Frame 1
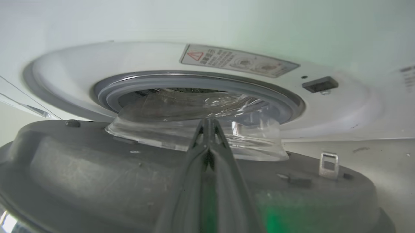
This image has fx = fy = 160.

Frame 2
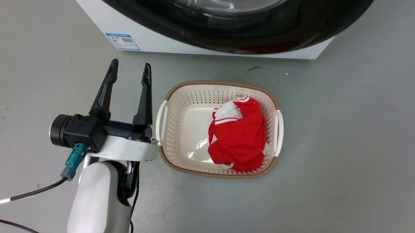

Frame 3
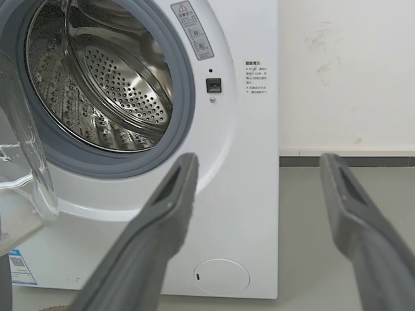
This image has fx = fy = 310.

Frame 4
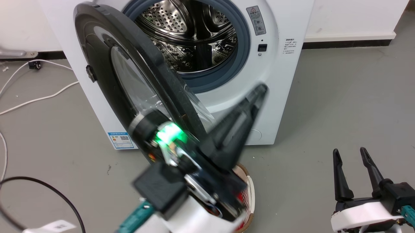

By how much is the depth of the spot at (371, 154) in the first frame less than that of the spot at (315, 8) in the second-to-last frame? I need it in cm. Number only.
44.8
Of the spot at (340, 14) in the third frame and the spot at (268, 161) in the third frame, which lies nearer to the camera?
spot at (268, 161) in the third frame
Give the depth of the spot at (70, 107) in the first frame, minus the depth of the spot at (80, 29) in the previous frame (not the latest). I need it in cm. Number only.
-59.8
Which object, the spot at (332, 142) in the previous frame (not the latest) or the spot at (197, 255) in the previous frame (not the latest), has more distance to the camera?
spot at (332, 142) in the previous frame (not the latest)
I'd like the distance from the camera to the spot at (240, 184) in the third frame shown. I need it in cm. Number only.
52.2
